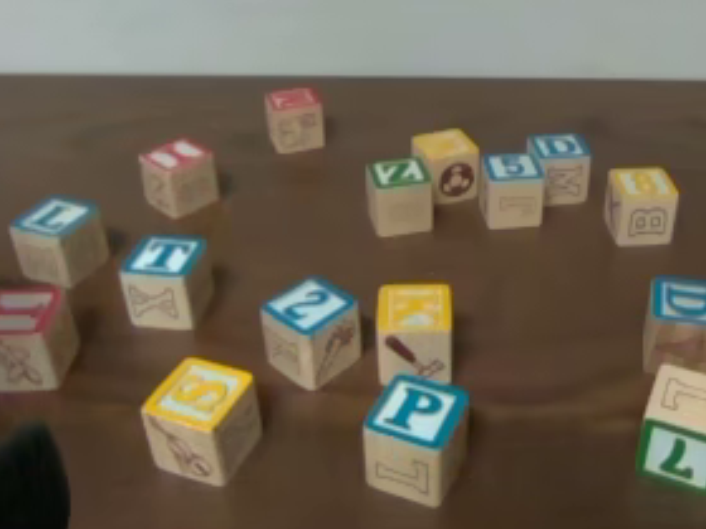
Q1. Tell me which of the patterned cube at (308, 318) and the yellow-faced cube at (639, 202) is more distant from the lens. Reply in plain English.
A1. I'd go with the yellow-faced cube.

Q2. Find the true width of the patterned cube at (308, 318). (in centimetres) Reply in plain English.
A2. My estimate is 4.3 cm.

Q3. I'm curious how wide the yellow-faced cube at (639, 202) is. (in centimetres) Reply in plain English.
A3. It measures about 3.7 cm.

